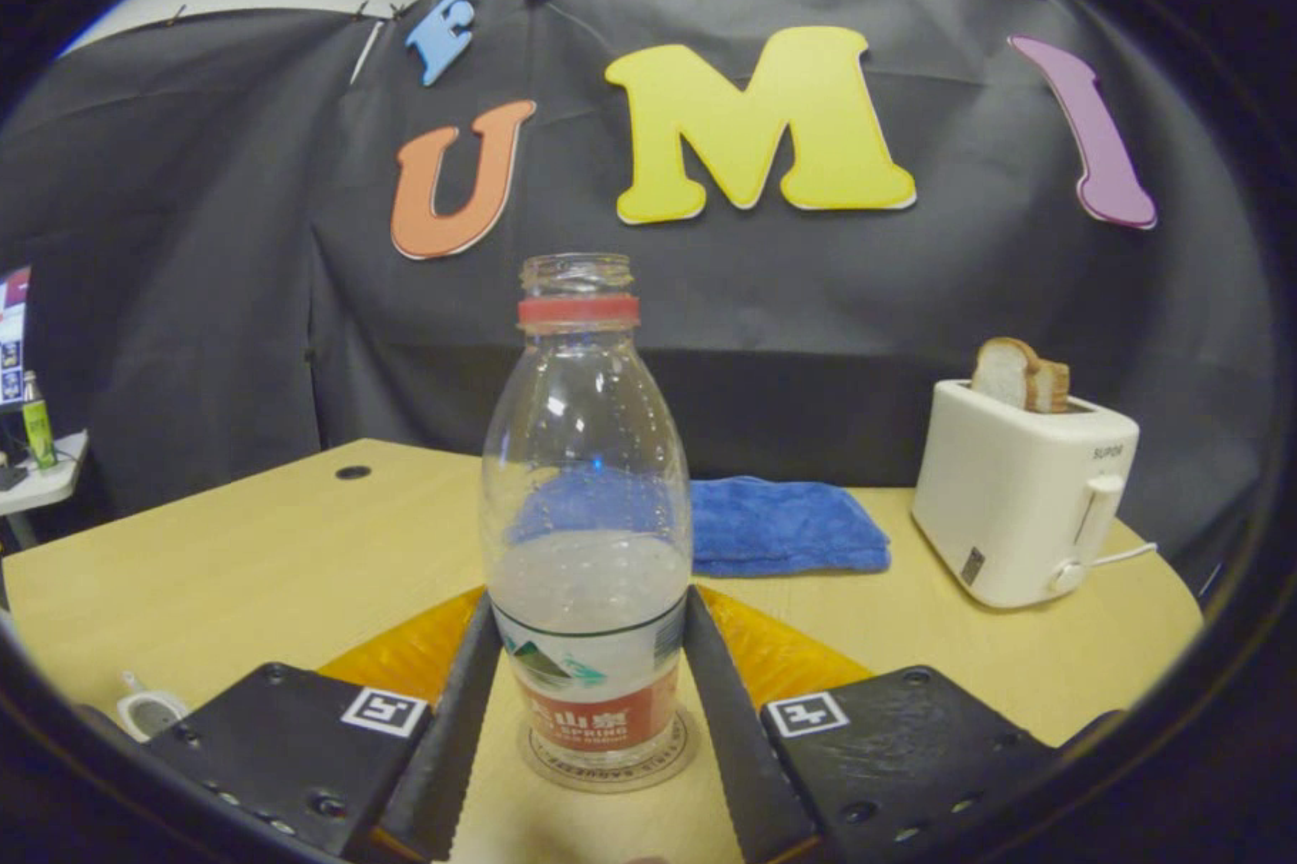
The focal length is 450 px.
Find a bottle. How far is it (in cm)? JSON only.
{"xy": [586, 478], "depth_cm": 9.8}
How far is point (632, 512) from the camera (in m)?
0.101
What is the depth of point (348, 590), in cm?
31.0
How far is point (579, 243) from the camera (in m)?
0.572
